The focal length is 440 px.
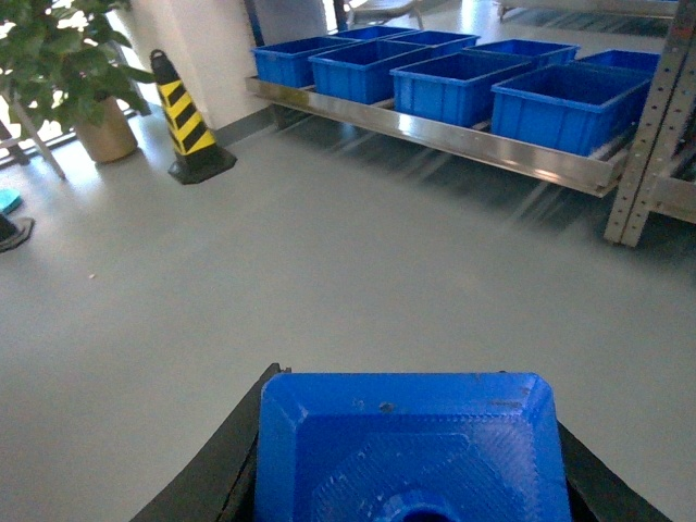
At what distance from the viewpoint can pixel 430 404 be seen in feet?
0.218

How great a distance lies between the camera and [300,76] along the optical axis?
2.185 metres

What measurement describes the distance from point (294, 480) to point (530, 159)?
154.1cm

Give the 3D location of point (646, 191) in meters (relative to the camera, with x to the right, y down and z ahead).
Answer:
(0.902, -0.253, 1.361)

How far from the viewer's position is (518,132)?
1.462 meters

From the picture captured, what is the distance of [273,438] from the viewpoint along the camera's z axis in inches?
2.63

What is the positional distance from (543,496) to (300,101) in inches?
92.07

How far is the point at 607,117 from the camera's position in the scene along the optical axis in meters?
1.329

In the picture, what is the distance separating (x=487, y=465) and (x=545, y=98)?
1.496 metres

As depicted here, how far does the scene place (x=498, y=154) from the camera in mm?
1511

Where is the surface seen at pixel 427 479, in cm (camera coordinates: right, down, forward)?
(1.0, 2.9, 6.2)

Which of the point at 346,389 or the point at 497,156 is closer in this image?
the point at 346,389

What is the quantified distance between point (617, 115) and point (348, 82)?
1.084 m

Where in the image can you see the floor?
(325, 272)

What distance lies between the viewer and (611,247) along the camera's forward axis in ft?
5.113

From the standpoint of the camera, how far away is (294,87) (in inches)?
87.03
